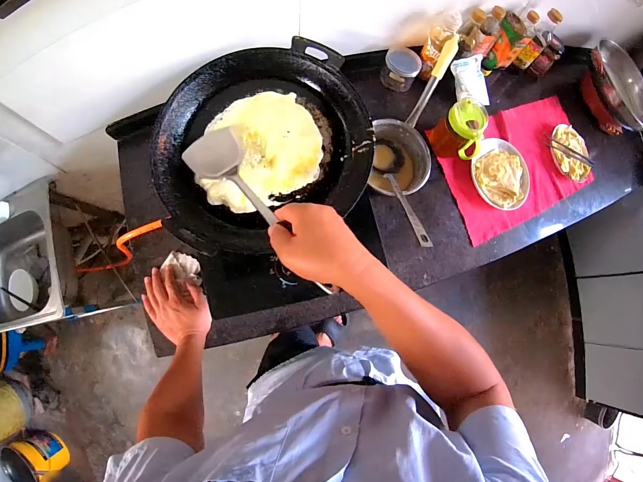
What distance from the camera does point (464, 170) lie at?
71.6cm

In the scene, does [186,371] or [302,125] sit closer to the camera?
[186,371]

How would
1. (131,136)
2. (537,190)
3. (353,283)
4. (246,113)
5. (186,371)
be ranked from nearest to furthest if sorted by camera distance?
(353,283)
(186,371)
(246,113)
(131,136)
(537,190)

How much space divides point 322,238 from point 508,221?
0.576 meters

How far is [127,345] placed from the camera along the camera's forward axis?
1.326m

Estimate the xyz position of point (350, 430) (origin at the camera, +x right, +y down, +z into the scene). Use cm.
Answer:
(3.6, 20.1, 31.2)

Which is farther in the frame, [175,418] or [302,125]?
[302,125]

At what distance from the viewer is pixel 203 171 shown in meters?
0.507

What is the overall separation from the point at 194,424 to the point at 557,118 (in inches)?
44.27

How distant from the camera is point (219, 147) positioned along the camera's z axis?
52.3cm

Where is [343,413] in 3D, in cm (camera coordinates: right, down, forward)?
(2.8, 19.5, 34.1)

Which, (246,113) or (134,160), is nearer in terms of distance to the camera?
(246,113)

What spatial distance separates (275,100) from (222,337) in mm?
469

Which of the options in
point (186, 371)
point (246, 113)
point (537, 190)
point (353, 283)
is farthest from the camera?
point (537, 190)

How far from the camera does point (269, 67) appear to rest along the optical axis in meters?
0.542

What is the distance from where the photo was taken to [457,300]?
4.422ft

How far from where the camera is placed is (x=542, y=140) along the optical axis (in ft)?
2.431

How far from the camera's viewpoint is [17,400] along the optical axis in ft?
3.180

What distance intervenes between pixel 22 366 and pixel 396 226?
195.7 cm

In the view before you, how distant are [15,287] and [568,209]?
1656mm

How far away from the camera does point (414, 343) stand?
0.358m

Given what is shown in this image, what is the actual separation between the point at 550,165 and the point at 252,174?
774mm

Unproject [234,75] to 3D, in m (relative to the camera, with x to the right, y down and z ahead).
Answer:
(-0.153, -0.300, 0.538)
